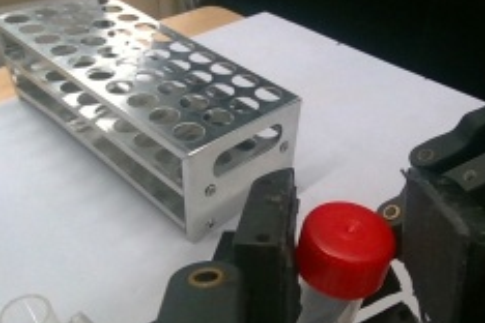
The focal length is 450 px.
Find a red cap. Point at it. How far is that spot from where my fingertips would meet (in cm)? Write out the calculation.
Where the fingertips would meet: at (344, 208), depth ≈ 11.2 cm
Red cap: at (345, 251), depth ≈ 9.6 cm
Forward = object depth − fingertip depth = 9.6 − 11.2 = -1.6 cm
Right of the fingertips ≈ -0.1 cm
Down from the fingertips ≈ 0.9 cm
Total distance = √(forward² + right² + down²) = √((-1.6)² + (-0.1)² + 0.9²) = 1.8 cm
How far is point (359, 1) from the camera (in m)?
1.176
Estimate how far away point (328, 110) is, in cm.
44.7
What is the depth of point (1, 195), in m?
0.315
